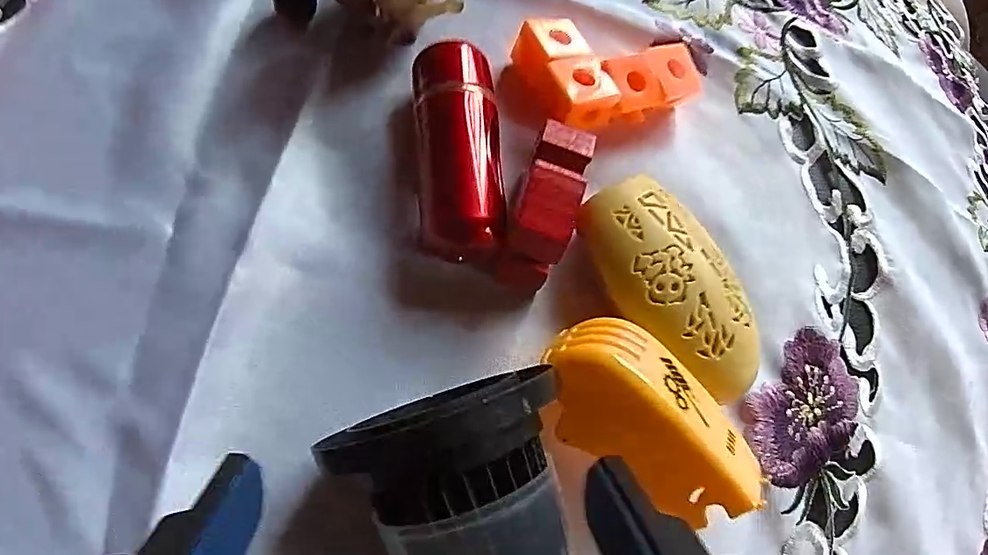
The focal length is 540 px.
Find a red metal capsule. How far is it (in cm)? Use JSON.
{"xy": [457, 150], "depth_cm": 14.7}
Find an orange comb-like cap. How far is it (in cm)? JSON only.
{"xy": [653, 431], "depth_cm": 11.9}
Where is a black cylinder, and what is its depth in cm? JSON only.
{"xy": [471, 529], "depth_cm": 10.0}
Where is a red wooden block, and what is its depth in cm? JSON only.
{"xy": [544, 203], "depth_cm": 13.5}
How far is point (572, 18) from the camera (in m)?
0.186
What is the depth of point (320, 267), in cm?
15.8
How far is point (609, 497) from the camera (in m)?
0.100
